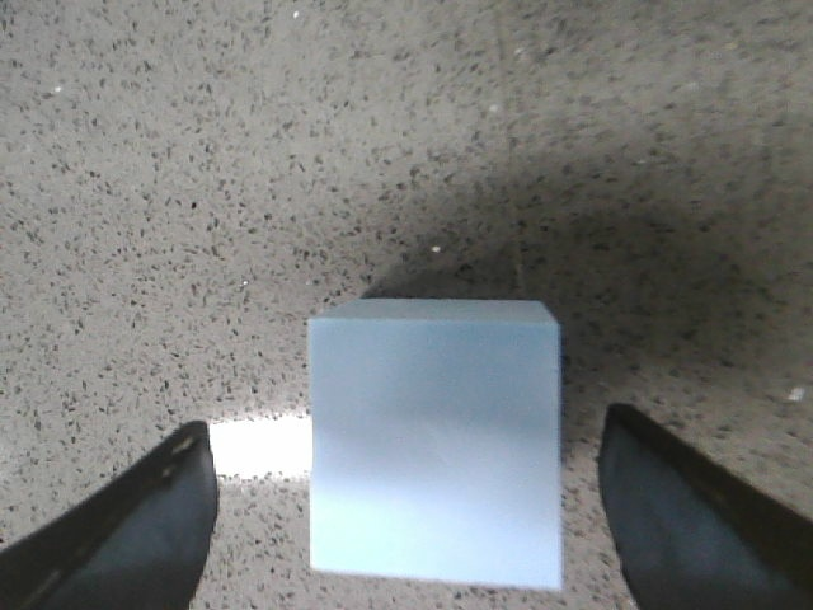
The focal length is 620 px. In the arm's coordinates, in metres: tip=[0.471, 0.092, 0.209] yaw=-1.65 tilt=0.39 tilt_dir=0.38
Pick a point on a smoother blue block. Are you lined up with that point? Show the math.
Smoother blue block: at (436, 393)
Spot straight below the gripper: (442, 423)
Gap right in the image ≈ -0.002 m
Gap up in the image ≈ 0.008 m
Image right, in the arm's axes = (cos(yaw), sin(yaw)) = (cos(-1.65), sin(-1.65)) = (-0.079, -0.997)
Image up, in the arm's axes = (-sin(yaw), cos(yaw)) = (0.997, -0.079)
Move = gap right · image right + gap up · image up = -0.002 · (-0.079, -0.997) + 0.008 · (0.997, -0.079) = (0.008, 0.001) m
New position = tip + move = (0.471, 0.092) + (0.008, 0.001) = (0.479, 0.093) m
Length of the move = √(0.008² + 0.001²) = 0.008 m
Lined up (within 0.02 m)? 0.008 < 0.02, so yes
